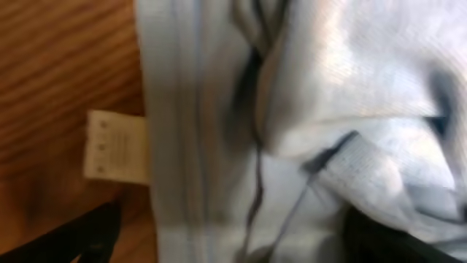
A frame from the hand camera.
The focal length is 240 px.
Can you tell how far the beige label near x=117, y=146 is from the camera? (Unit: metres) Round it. 0.09 meters
